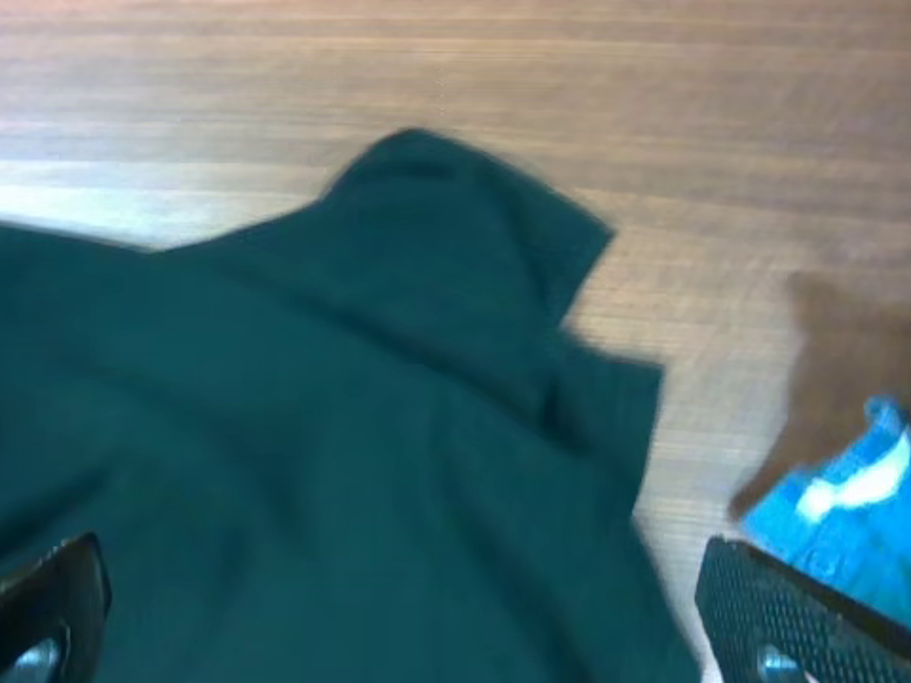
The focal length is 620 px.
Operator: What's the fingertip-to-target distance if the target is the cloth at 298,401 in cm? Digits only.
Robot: 17.4
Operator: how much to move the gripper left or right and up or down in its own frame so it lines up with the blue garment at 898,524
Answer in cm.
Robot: 17.3 to the right / 8.1 down
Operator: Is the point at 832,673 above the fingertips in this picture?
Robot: no
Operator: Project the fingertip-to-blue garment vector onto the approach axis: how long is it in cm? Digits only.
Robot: 10.1
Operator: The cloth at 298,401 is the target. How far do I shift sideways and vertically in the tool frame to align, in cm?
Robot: 5.1 to the left / 6.1 down
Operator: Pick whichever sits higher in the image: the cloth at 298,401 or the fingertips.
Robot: the cloth at 298,401
